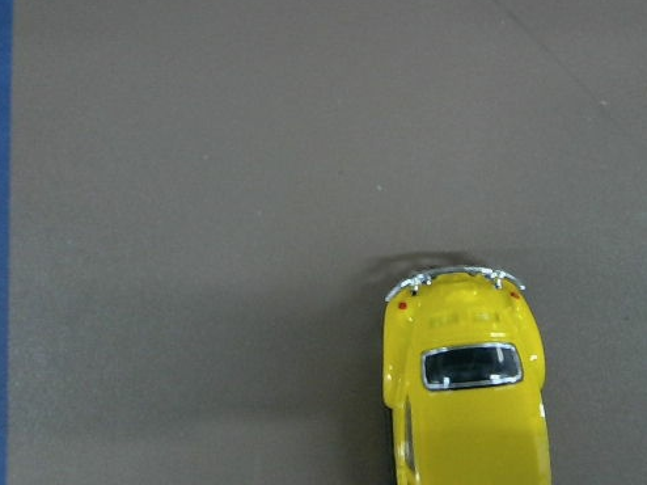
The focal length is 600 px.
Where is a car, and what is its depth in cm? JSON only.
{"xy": [461, 341], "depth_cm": 16.3}
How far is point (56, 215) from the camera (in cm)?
18.6
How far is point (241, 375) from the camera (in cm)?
18.6
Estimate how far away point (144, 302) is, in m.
0.19
